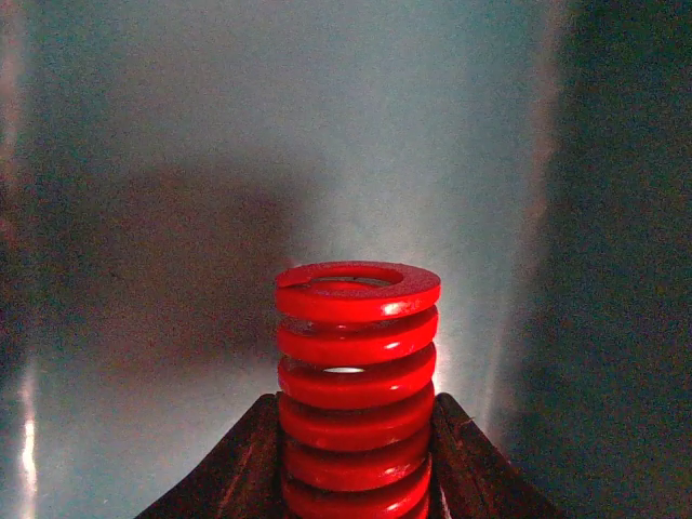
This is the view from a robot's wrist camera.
- For this image, is the camera closer to the point at (x=274, y=433) or not, when compared with the point at (x=492, y=91)?
A: No B: Yes
- B
- From the camera, how far is the point at (x=127, y=301)?
A: 0.166 metres B: 0.255 metres C: 0.107 metres D: 0.393 metres
- C
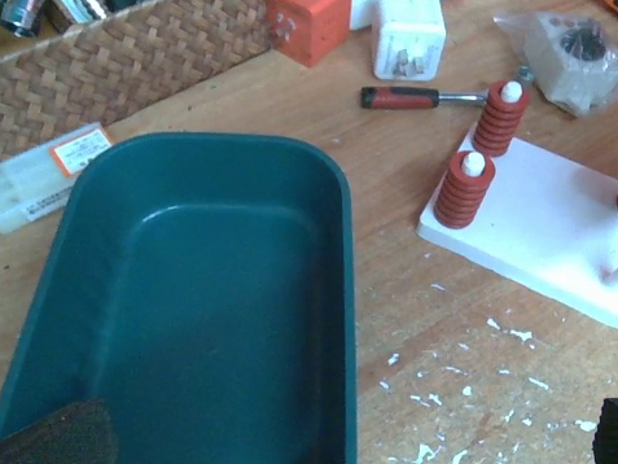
- For this image, is the camera closer to the point at (x=163, y=303) or not, when compared with the point at (x=500, y=430)?
A: Yes B: No
- B
- From the camera, how far is the point at (x=301, y=84)?
A: 0.253 metres B: 0.458 metres
- B
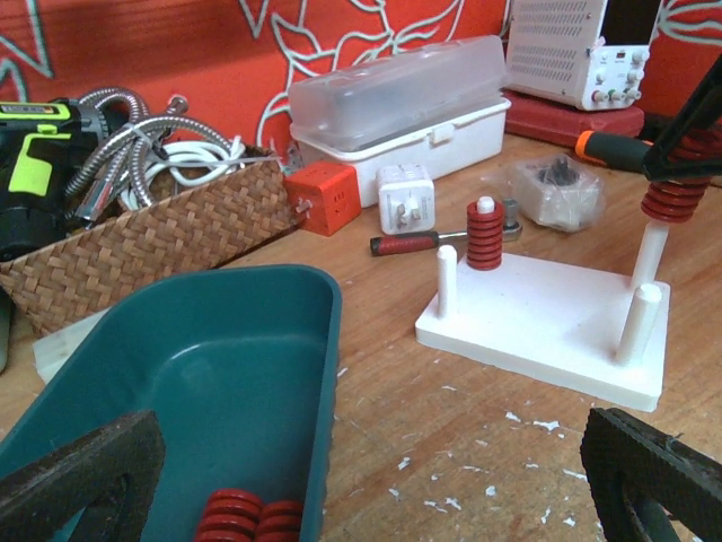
- For this image, is the camera closer to the point at (x=658, y=421) or not, when compared with the point at (x=465, y=283)?
A: No B: Yes
- B
- From the camera, how far is the point at (x=593, y=451)?
A: 0.016 metres B: 0.091 metres C: 0.051 metres D: 0.029 metres
- B
